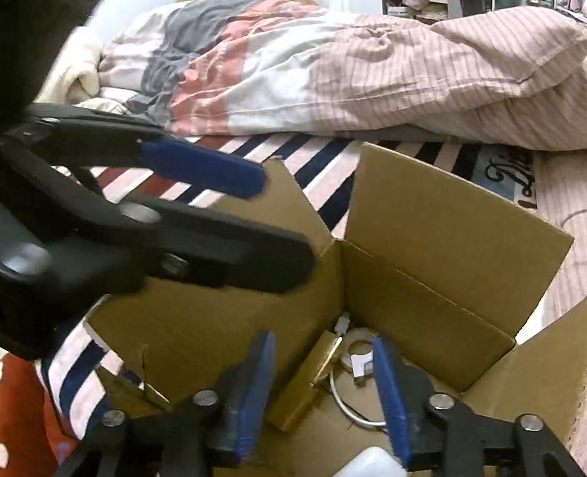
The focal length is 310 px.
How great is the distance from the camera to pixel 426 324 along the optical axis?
0.633 ft

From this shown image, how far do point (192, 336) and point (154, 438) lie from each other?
0.317 ft

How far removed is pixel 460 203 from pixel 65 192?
0.162m

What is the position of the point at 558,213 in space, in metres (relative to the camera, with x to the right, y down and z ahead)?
(0.321, -0.039, 0.283)

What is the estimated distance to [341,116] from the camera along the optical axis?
1.442 ft

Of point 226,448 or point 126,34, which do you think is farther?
point 126,34

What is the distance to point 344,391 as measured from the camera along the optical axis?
0.230m

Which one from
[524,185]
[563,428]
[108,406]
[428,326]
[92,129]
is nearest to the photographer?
[563,428]

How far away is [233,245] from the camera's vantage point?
0.074 m

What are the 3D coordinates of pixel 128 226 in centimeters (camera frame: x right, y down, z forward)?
(-3.5, -0.3, 6.0)

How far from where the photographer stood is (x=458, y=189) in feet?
0.467

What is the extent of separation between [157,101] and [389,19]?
1.792 ft

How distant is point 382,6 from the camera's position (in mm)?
1993

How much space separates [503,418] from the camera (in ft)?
0.322

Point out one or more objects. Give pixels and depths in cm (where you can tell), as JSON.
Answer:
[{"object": "open cardboard box", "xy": [431, 240], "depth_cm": 16.3}, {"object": "coiled white cable", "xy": [358, 357]}]

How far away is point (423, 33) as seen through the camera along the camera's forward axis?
0.369 m

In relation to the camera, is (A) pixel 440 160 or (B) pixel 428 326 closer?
(B) pixel 428 326

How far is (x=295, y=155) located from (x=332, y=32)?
9.99 inches
